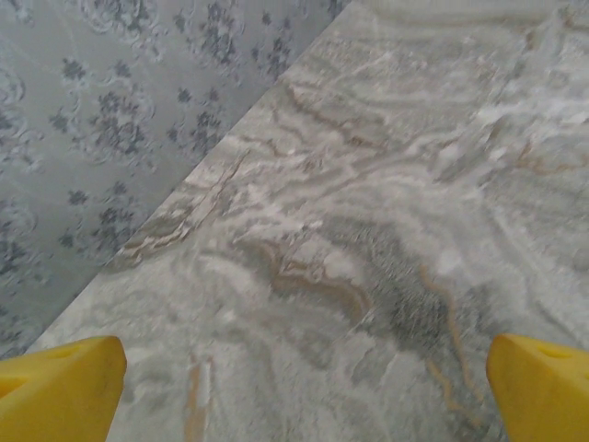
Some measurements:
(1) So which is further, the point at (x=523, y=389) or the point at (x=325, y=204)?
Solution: point at (x=325, y=204)
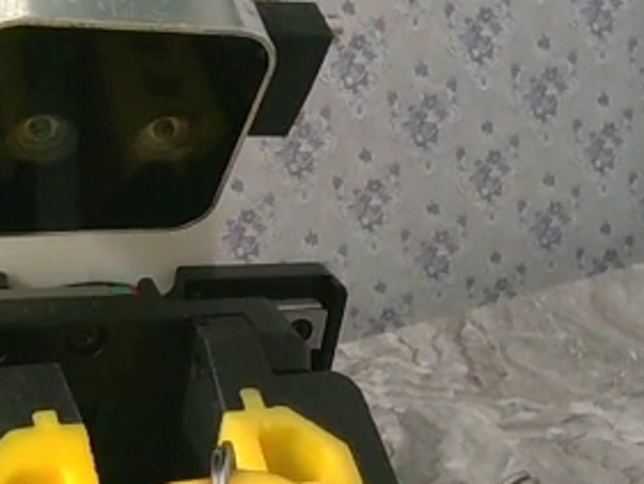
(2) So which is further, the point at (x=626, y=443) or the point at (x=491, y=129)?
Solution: point at (x=491, y=129)
